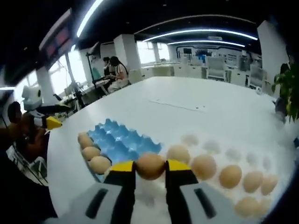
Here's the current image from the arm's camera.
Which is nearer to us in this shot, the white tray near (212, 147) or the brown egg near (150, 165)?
brown egg
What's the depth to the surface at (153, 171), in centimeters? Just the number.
9.7
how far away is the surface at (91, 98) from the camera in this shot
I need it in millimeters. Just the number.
1908
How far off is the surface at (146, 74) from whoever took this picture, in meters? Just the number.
3.126
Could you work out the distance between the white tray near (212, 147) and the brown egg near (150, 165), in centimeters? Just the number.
13.9
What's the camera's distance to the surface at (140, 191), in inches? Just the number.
4.6
